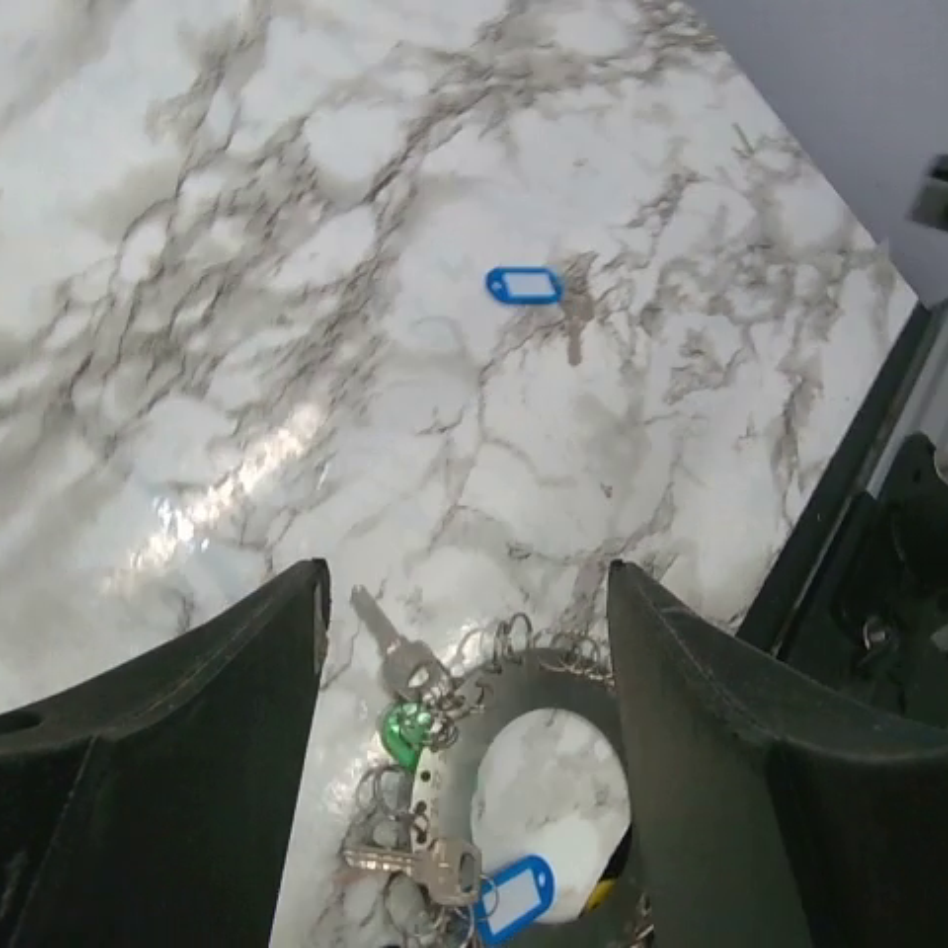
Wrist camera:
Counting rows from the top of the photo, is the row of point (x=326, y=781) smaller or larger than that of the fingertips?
larger
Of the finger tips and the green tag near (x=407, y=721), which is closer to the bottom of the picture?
the green tag near (x=407, y=721)
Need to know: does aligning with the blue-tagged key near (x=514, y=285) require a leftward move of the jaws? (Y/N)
N
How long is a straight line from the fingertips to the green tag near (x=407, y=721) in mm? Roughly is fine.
184
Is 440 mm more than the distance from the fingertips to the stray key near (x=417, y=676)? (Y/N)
Y
